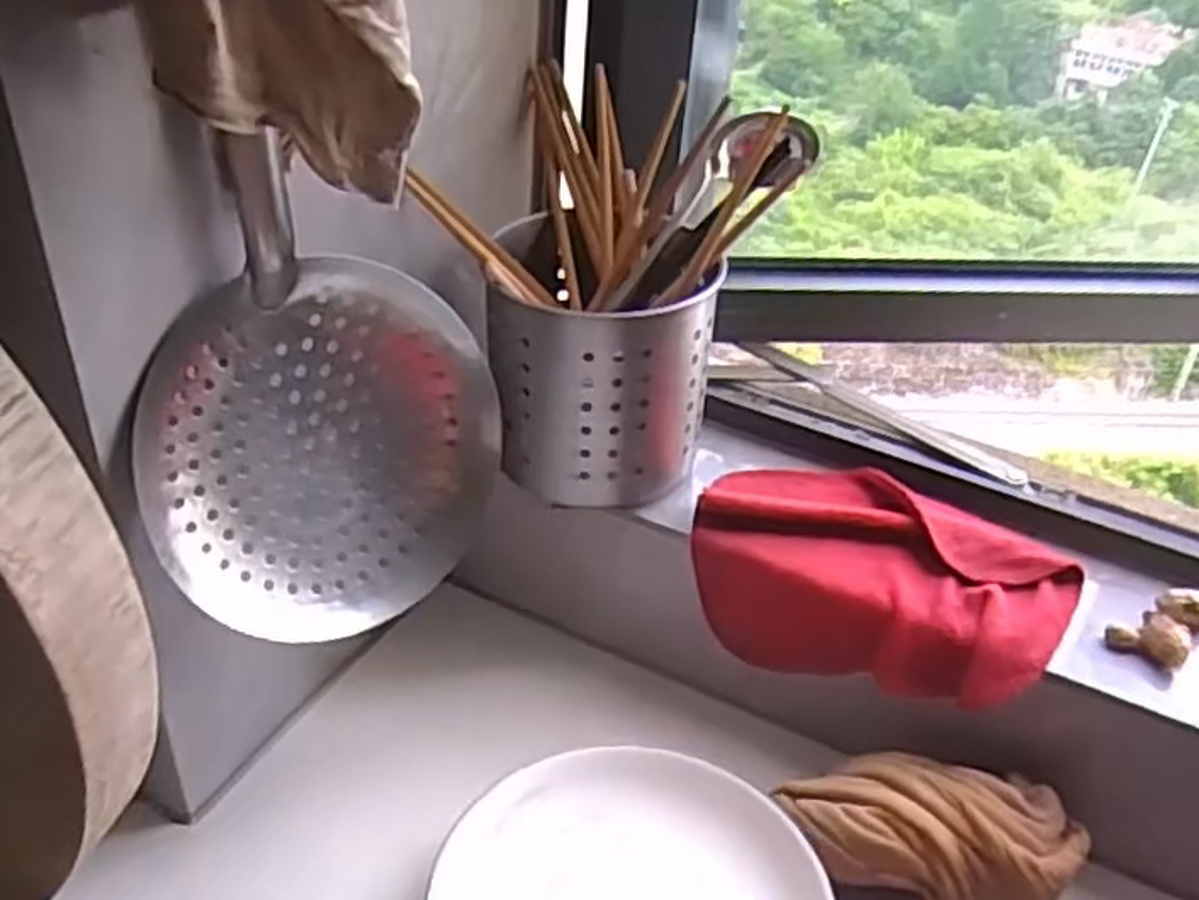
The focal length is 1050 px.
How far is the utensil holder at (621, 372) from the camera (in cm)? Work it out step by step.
Edges: (505, 473), (728, 263)
Physical size ≈ 17.2 cm
Size in pixels = sqrt((728 - 505)^2 + (473 - 263)^2) = 306 px
Depth = focal length * physical size / size in pixels = 1050 * 17.2 / 306 = 59.0 cm
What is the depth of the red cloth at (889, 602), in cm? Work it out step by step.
Edges: (691, 529), (1080, 602)
Physical size ≈ 21.7 cm
Size in pixels = sqrt((1080 - 691)^2 + (602 - 529)^2) = 396 px
Depth = focal length * physical size / size in pixels = 1050 * 21.7 / 396 = 57.5 cm
